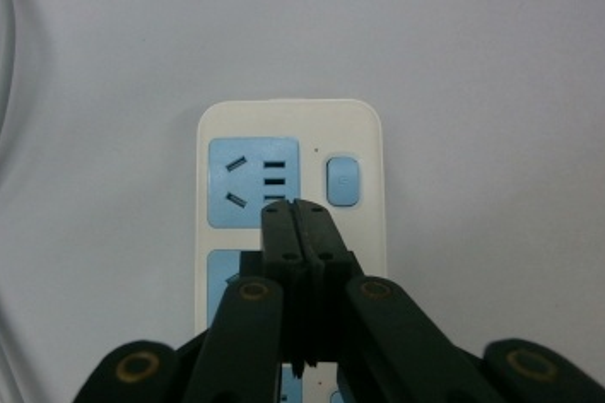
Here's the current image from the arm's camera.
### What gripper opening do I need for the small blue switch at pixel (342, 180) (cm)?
1.2 cm.

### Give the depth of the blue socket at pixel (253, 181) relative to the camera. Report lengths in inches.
5.5 in.

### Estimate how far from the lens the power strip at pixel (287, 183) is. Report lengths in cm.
13.9 cm.

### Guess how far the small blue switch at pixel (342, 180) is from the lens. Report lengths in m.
0.138 m.

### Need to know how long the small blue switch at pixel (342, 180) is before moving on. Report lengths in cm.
1.8 cm.

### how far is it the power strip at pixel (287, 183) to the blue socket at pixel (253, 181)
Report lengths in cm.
1.3 cm.

